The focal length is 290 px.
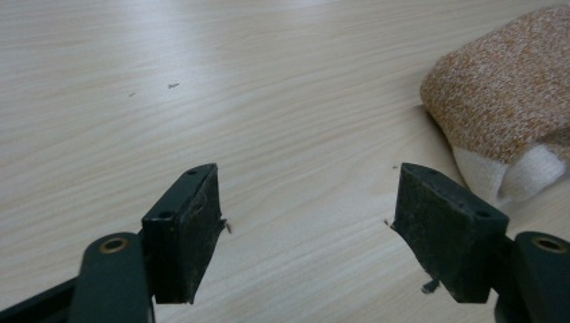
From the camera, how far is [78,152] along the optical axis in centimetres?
19.9

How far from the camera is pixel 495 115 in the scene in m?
0.180

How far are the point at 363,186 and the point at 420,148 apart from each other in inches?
2.40

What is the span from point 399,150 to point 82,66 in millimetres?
274

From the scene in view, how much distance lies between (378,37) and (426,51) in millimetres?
52

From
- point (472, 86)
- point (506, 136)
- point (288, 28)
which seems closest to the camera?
point (506, 136)

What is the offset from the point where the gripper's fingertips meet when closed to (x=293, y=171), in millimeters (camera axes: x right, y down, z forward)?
(-4, -1, 89)

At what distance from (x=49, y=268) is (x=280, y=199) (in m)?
0.132

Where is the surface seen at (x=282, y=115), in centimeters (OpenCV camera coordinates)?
(-0.2, -3.7, 23.2)

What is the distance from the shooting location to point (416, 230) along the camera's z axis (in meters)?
0.091

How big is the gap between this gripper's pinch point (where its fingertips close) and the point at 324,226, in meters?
0.076

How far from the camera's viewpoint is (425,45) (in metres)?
0.307

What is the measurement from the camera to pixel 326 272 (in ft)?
0.539

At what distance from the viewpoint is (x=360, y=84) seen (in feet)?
0.856

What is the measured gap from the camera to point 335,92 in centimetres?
25.2

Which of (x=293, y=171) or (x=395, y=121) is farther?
(x=395, y=121)

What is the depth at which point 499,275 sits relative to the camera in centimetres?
6.7

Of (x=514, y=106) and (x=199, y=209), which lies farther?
(x=514, y=106)

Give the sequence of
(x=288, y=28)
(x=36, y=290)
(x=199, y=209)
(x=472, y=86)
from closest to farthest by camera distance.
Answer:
(x=199, y=209) < (x=36, y=290) < (x=472, y=86) < (x=288, y=28)

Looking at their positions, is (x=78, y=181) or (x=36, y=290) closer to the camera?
(x=36, y=290)

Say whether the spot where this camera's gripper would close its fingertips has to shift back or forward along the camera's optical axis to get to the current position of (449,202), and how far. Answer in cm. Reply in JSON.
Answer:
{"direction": "back", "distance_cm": 3.8}

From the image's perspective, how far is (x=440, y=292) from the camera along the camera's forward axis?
16.2 cm

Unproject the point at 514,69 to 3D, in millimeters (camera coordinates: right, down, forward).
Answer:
(151, -61, 190)

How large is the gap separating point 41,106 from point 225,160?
0.498 ft

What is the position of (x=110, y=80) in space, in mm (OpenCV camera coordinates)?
(-146, -68, 243)

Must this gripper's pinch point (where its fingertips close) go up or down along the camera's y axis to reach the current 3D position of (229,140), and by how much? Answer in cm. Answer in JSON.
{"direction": "up", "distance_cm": 2.3}

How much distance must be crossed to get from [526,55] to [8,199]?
34.4 cm
